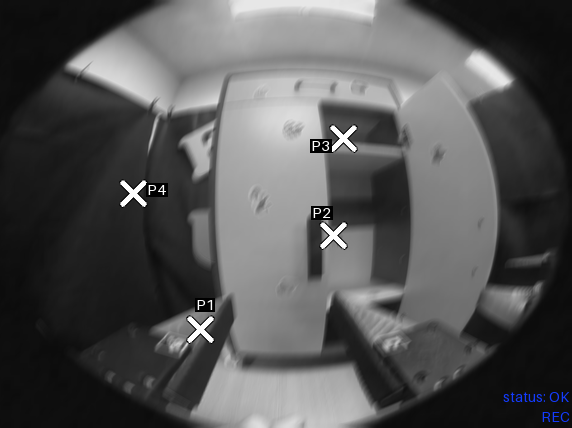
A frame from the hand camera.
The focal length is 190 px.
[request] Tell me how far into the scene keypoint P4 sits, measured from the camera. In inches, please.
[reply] Approximately 27.7 inches.
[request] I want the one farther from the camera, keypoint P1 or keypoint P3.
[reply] Keypoint P3.
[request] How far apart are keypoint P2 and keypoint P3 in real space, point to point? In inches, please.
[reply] Approximately 17.3 inches.
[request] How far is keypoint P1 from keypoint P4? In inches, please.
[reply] Approximately 37.0 inches.
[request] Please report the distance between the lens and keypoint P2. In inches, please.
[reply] Approximately 27.8 inches.
